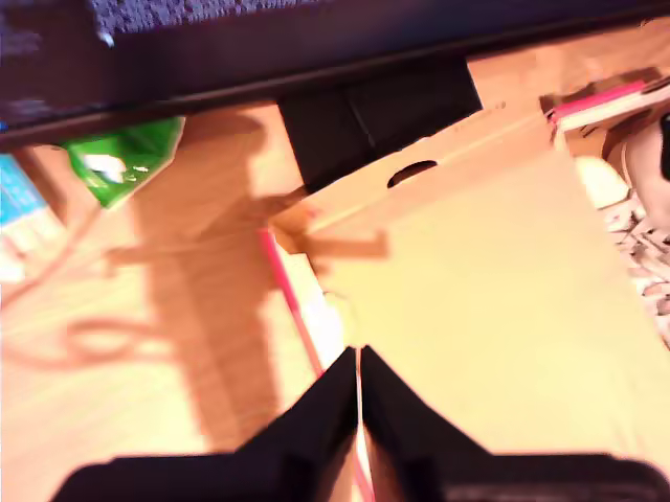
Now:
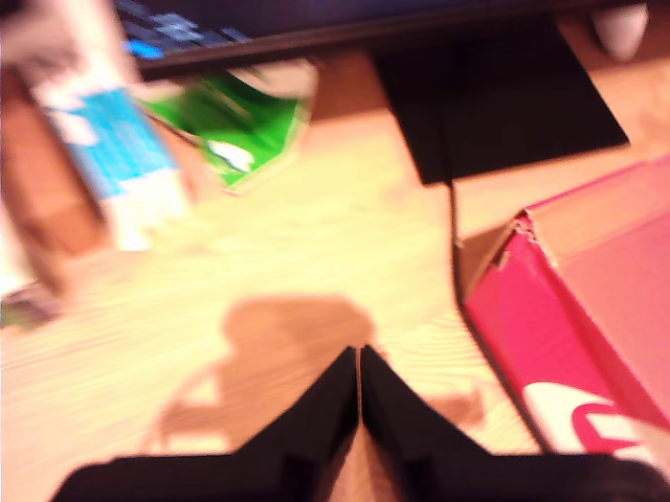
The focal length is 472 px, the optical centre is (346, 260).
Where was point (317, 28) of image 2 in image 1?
[178, 89]
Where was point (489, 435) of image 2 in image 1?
hidden
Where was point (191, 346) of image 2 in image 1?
[85, 376]
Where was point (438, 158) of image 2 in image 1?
[321, 160]
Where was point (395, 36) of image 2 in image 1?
[265, 83]
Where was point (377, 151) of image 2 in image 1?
[260, 149]
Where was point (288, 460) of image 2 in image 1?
on the gripper
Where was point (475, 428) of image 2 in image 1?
hidden
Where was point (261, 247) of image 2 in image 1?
[145, 266]
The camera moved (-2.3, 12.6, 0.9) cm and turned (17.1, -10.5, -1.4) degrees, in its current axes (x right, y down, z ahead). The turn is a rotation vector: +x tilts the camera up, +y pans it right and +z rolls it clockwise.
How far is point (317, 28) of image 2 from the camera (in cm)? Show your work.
Match in image 1: (178, 89)
Lens distortion: small
With the camera's turn undone = (178, 89) rotated by (-17.1, 10.5, 1.4) degrees = (280, 239)
Parallax in y = 239 - 28 = 211 px
Pixels from centre = 239 - 260 = -21 px
Depth = (focal length · move down - pixels from centre · move ahead) / parallax = (472 · 12.6 - (-21) · 0.9) / 211 = (5947.2 - (-18.9)) / 211 = 5966.1 / 211 = 28.3 cm
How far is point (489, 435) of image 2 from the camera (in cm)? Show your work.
Match in image 1: hidden, so can't triangulate
Depth ≈ 30.5 cm
